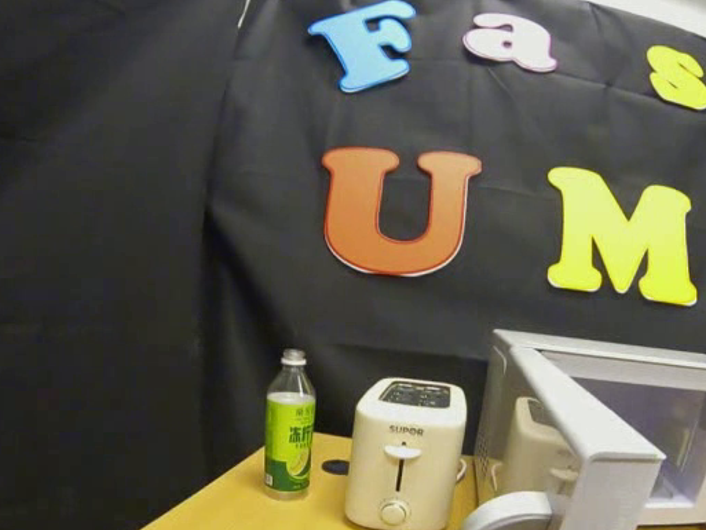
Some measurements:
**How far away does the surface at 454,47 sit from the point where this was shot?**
Looks like 35.4 in.

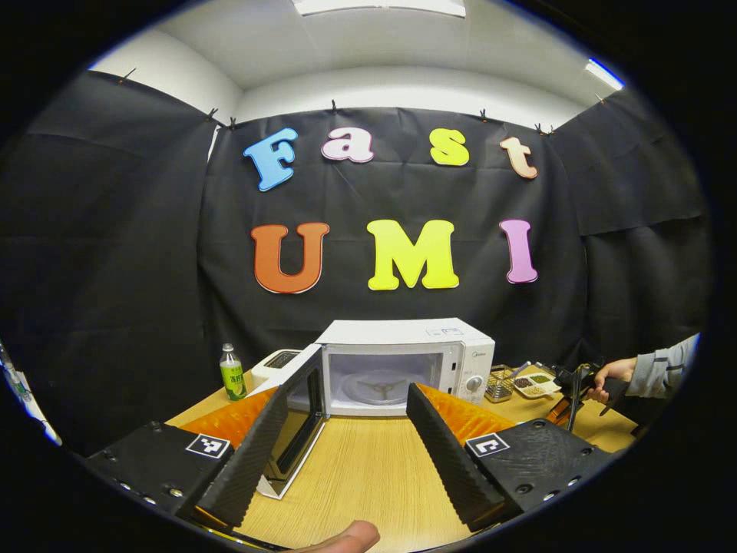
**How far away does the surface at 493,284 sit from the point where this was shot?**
Looks like 33.5 in.

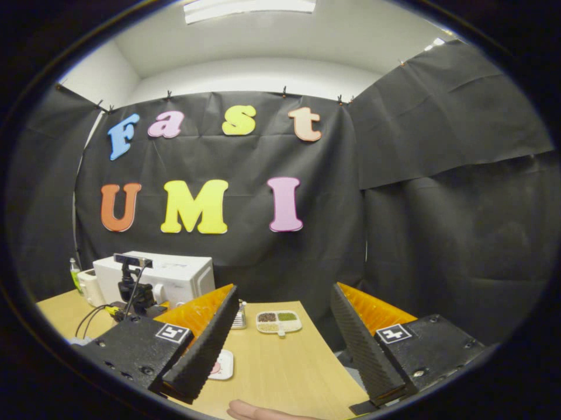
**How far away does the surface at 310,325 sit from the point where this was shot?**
Looks like 22.1 in.

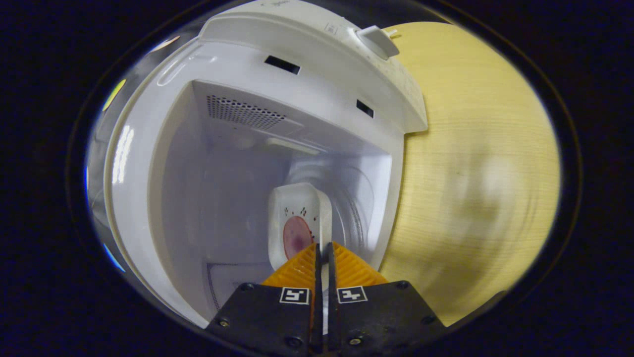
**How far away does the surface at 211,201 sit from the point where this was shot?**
Looks like 9.7 in.

